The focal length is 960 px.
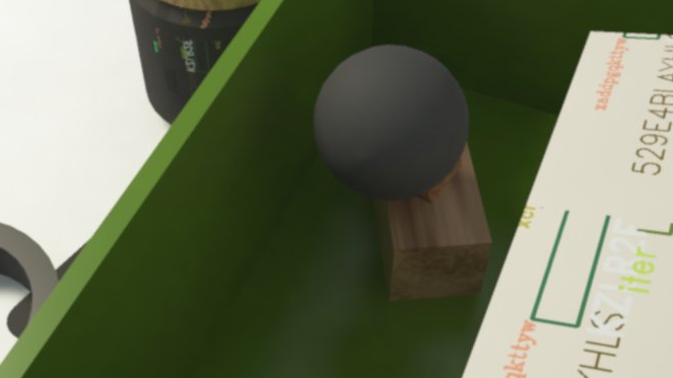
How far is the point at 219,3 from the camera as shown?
15.86 inches

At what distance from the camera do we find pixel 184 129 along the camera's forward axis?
30.7 cm

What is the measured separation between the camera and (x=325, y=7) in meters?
0.40

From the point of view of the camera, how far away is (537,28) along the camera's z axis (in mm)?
446

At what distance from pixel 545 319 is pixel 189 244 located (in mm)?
135

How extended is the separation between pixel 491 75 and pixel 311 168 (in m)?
0.10

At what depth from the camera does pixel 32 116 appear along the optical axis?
47.8cm

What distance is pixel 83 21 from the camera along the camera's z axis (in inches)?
20.68

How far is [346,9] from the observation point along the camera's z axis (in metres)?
0.43

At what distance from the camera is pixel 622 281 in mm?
259

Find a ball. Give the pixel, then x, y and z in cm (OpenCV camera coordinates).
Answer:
(391, 123), at (1.8, -2.2, 32.3)

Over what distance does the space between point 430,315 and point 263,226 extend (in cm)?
8.1

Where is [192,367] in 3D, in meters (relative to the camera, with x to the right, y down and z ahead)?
(-0.057, 0.070, 0.377)

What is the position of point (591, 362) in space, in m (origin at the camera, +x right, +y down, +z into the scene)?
(0.064, 0.044, 0.240)

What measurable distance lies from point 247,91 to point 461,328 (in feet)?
0.45
